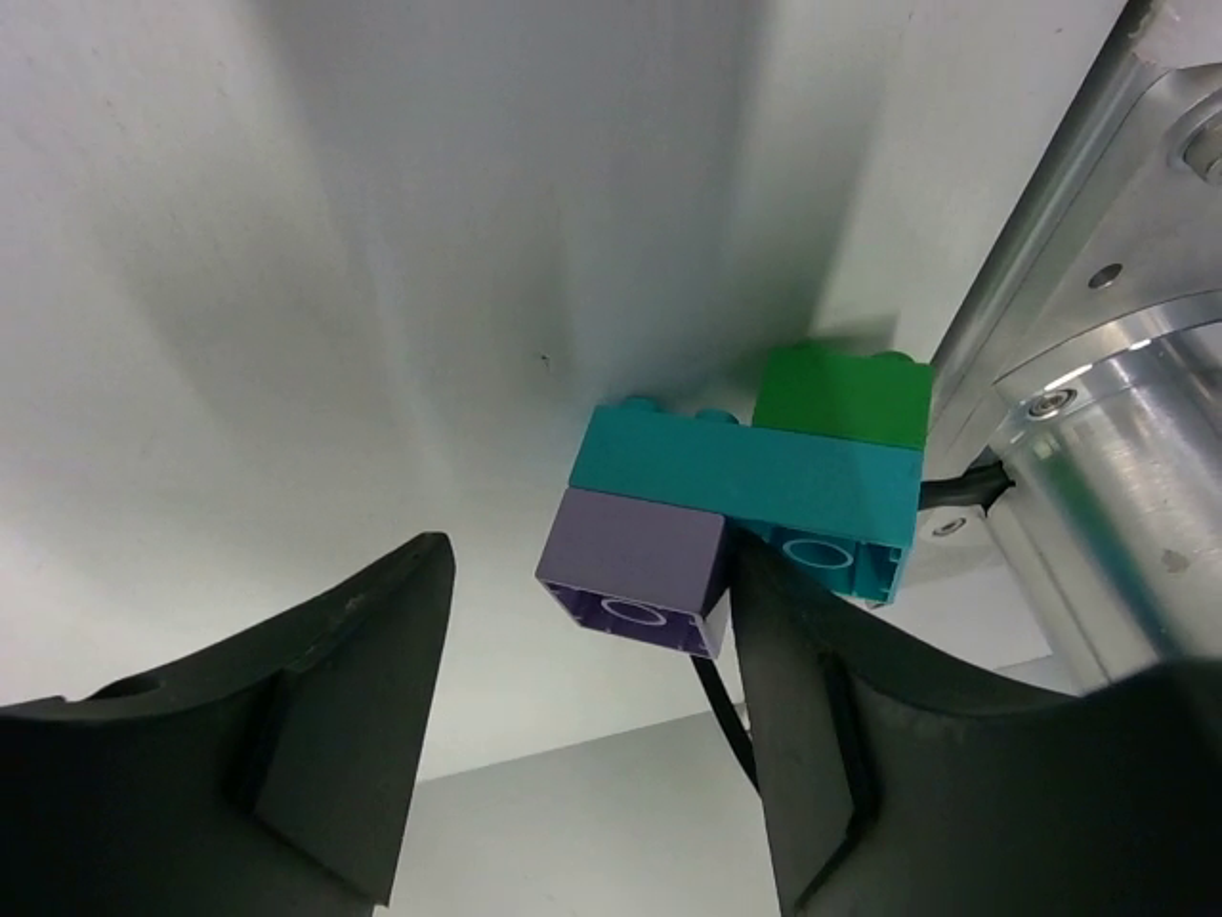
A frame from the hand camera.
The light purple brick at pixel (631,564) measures 33 mm across.
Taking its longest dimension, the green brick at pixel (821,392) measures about 31 mm.
